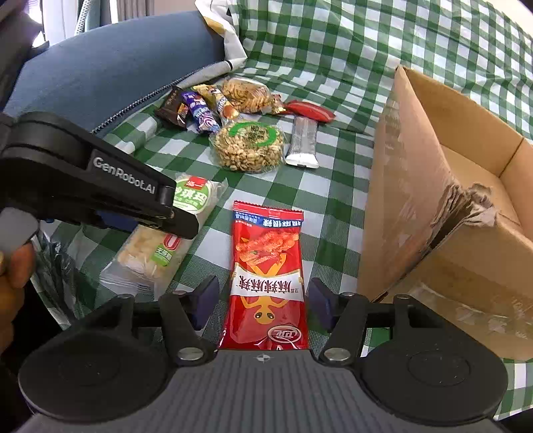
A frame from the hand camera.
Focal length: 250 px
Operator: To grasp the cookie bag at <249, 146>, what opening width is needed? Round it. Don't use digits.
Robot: nine centimetres
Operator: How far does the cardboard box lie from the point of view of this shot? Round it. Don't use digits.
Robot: nine centimetres
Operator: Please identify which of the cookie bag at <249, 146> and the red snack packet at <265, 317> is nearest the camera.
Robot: the red snack packet
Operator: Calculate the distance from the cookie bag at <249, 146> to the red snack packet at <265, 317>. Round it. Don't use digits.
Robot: nineteen centimetres
